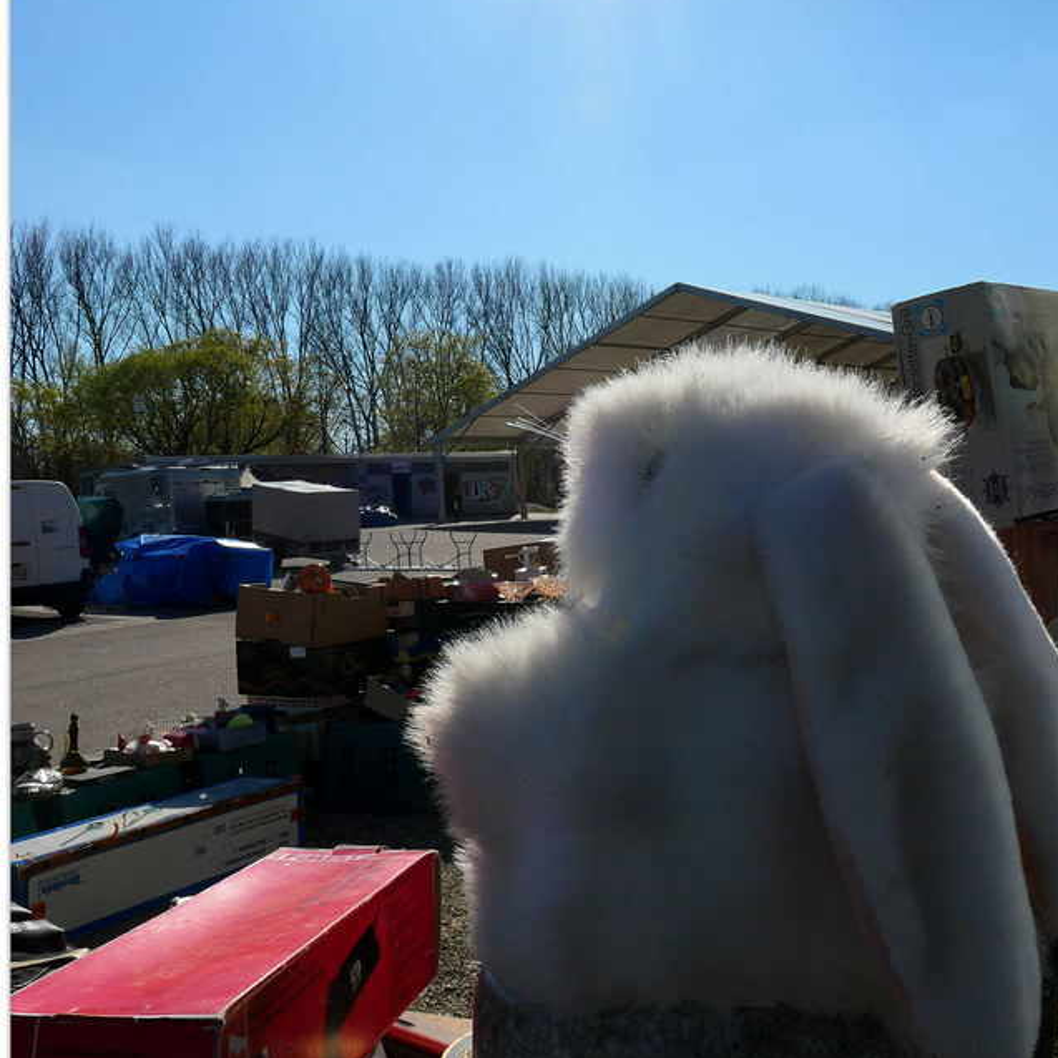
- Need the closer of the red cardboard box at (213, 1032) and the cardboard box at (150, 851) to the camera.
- the red cardboard box
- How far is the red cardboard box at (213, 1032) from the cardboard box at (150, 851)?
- approx. 130.3 centimetres
